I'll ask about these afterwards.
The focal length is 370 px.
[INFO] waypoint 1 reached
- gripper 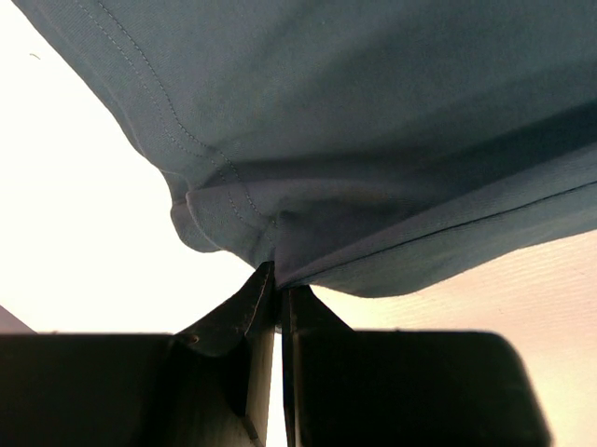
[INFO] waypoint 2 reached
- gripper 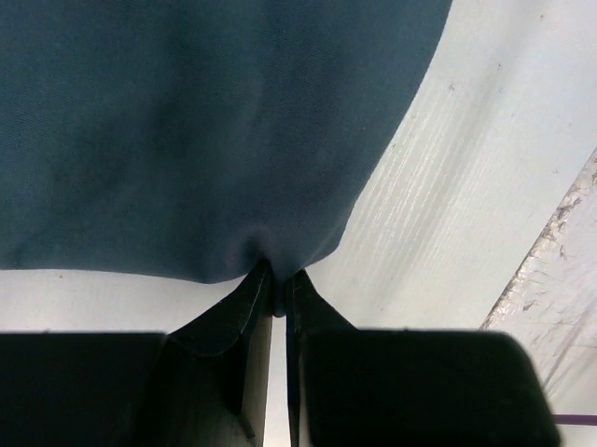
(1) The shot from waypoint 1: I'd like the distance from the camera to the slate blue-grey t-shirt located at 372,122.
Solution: The slate blue-grey t-shirt located at 372,122 sits about 5 inches away.
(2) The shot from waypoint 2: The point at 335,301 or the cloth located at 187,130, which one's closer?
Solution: It looks like the cloth located at 187,130 is nearer.
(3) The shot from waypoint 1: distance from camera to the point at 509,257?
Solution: Somewhere near 6 inches.
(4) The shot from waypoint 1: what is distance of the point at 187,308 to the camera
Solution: 9 inches from the camera.
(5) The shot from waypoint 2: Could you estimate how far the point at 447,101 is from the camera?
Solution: About 6 inches.
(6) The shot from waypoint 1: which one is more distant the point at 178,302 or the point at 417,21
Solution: It's the point at 178,302.
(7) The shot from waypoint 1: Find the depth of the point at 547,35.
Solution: Roughly 4 inches from the viewpoint.
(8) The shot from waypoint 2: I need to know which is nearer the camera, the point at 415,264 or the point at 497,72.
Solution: The point at 497,72, it seems.
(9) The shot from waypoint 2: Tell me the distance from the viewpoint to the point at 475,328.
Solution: Close to 9 inches.
